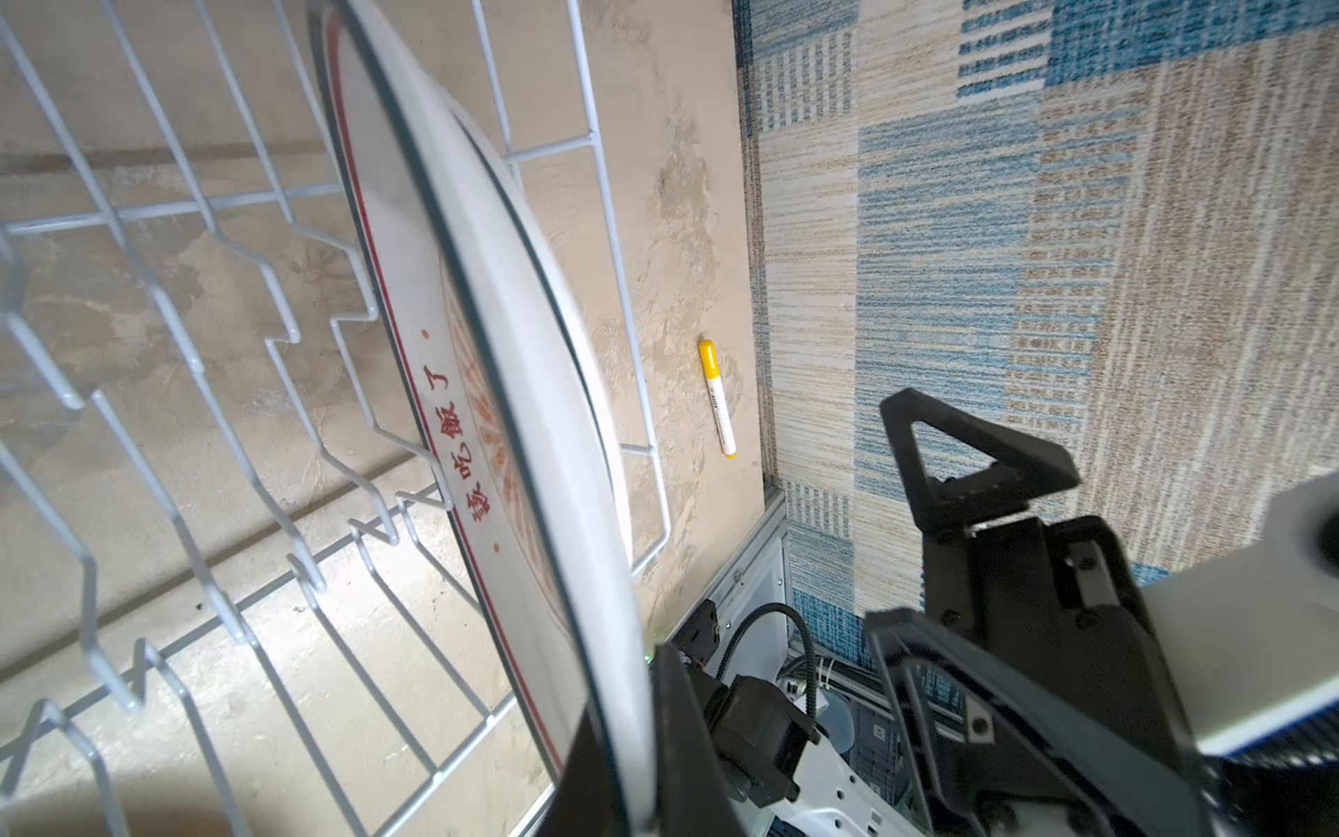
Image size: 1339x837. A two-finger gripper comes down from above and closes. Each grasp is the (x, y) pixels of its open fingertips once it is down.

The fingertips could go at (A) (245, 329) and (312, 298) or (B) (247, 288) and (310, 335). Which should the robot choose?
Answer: A

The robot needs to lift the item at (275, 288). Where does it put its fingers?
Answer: [[231, 294], [298, 264]]

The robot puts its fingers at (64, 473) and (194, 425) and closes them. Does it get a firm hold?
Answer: Yes

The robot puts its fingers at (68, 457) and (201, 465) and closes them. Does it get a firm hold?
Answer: Yes

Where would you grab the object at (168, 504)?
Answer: [[105, 490], [192, 457]]

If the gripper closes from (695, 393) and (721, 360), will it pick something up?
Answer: Yes

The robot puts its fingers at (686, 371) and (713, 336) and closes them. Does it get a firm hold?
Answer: No

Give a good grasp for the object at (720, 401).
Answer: [[702, 419], [726, 385]]

